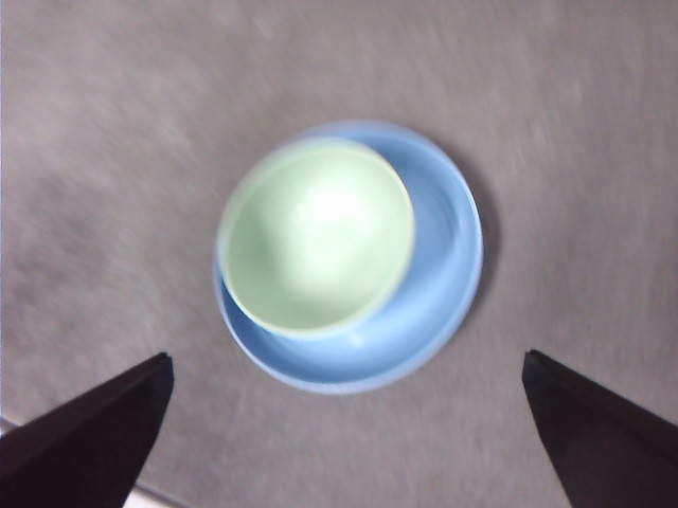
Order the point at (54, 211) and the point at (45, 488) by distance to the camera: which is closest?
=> Between the point at (54, 211) and the point at (45, 488), the one more in the foreground is the point at (45, 488).
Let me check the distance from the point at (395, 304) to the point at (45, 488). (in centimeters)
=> The actual distance between the point at (395, 304) and the point at (45, 488) is close to 27.7 cm.
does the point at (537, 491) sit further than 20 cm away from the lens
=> Yes
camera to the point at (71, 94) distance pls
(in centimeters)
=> The point at (71, 94) has a depth from the camera of 52.9 cm.
